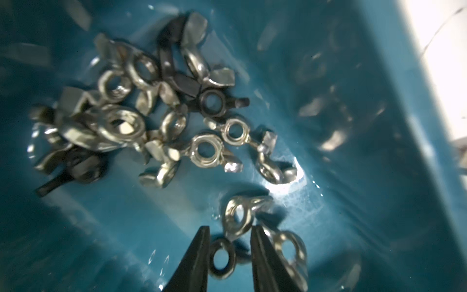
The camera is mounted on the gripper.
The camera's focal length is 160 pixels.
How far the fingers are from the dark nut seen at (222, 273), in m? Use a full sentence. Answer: The Euclidean distance from the gripper fingertips to the dark nut seen at (222, 273) is 0.031 m.
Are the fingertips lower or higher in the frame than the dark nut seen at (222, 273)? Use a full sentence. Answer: The fingertips are higher in the frame.
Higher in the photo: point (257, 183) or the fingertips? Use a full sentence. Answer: In the photo, point (257, 183) appears higher than the fingertips.
